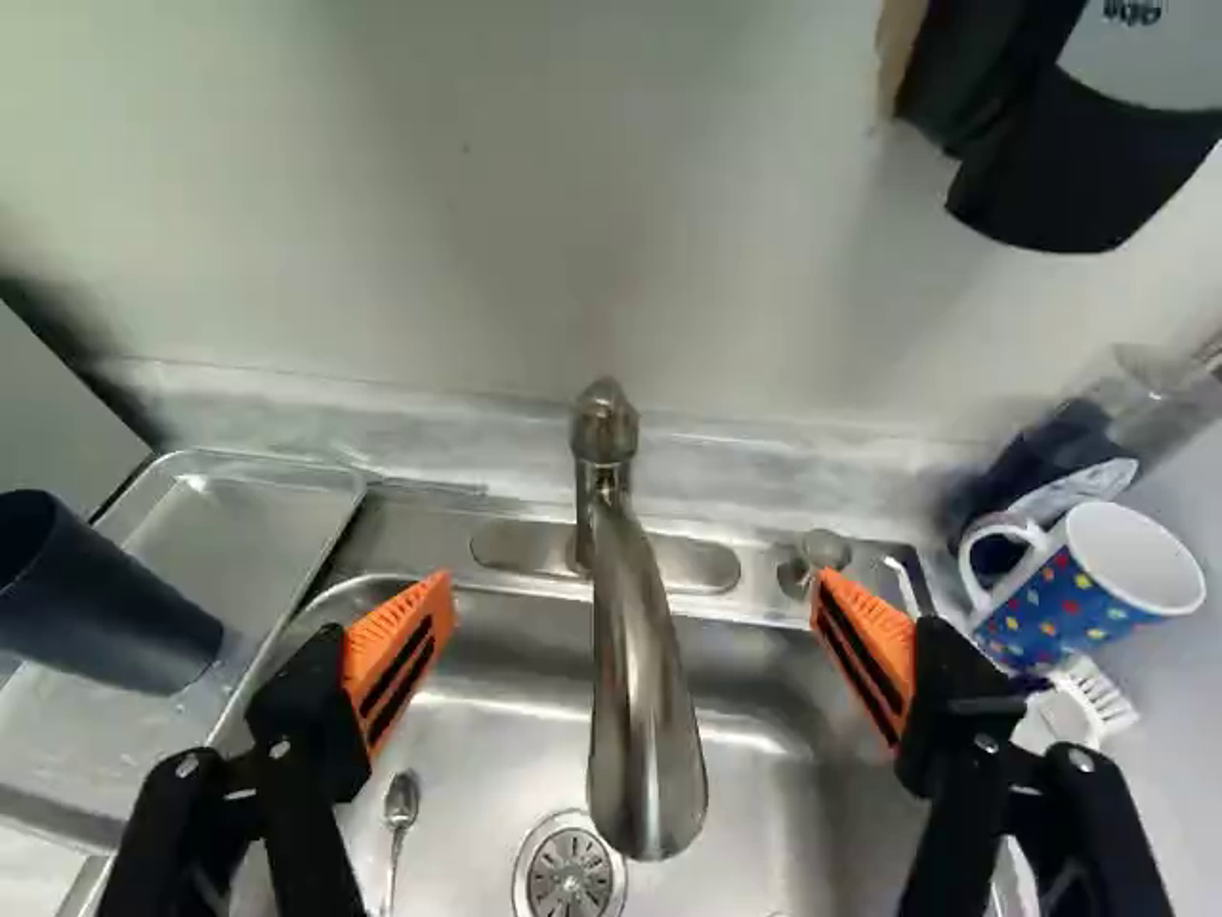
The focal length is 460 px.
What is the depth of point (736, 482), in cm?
46.6
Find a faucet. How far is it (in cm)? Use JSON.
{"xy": [646, 709], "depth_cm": 18.0}
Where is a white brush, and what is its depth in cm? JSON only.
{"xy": [1089, 698], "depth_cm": 33.6}
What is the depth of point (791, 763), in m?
0.499
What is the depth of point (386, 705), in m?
0.135
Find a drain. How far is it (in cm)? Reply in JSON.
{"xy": [571, 872], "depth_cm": 46.3}
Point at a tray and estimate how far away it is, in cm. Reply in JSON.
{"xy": [262, 499], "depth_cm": 47.5}
